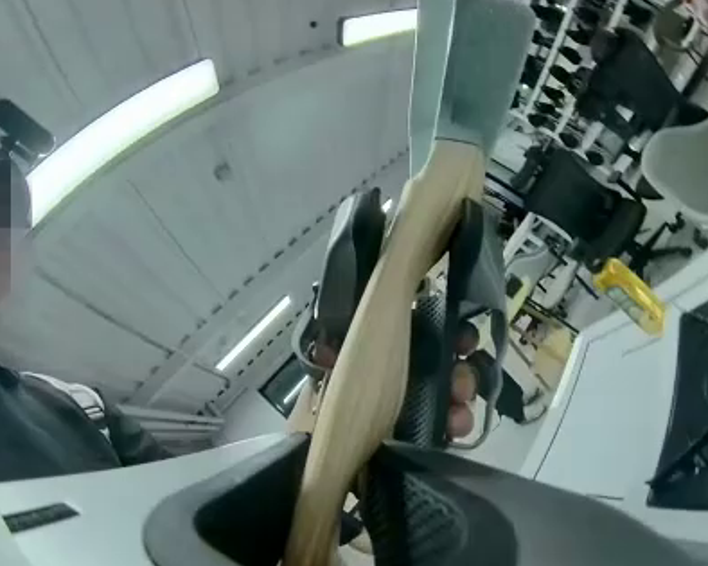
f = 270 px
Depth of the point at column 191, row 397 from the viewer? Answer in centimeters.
The depth is 324.6 cm.
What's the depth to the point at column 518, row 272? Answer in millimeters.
Approximately 2138 mm.
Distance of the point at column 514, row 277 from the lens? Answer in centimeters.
I'd say 170.8 cm.
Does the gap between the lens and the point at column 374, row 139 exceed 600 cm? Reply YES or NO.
NO
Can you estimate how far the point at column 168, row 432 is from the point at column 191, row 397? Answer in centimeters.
Approximately 70.4 cm.
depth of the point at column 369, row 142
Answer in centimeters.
It's about 337.3 cm away.
